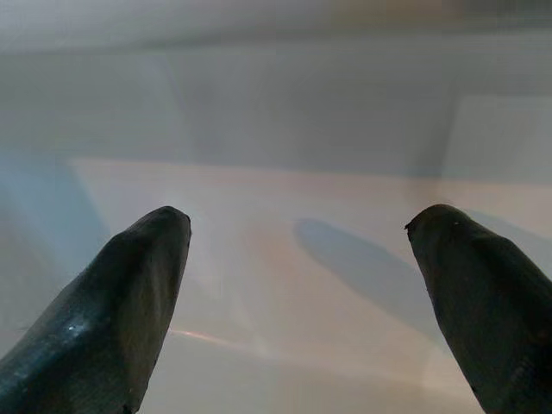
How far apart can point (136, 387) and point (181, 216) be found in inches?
1.73

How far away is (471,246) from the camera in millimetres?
75

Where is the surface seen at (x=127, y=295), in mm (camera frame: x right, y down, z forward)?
(-26, 16, 61)

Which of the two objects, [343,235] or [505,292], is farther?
[343,235]

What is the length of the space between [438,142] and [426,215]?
0.023 meters

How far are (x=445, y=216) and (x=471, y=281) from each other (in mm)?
20

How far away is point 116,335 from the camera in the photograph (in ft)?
0.189

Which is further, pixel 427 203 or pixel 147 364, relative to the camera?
pixel 427 203

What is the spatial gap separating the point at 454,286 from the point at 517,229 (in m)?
0.046

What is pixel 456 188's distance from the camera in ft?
0.353

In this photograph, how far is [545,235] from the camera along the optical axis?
0.105 metres

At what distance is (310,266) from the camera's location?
140 mm

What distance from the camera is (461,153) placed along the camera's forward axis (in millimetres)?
102

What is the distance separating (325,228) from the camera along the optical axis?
13.0 cm

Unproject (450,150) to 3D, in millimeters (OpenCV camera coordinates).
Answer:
(51, -16, 102)

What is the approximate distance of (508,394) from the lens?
0.209ft

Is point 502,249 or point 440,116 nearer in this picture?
point 502,249

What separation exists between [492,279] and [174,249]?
71mm

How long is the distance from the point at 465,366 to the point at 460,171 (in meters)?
0.056

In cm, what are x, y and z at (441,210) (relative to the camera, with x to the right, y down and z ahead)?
(4.3, 0.2, 9.1)

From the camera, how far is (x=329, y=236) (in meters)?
0.131
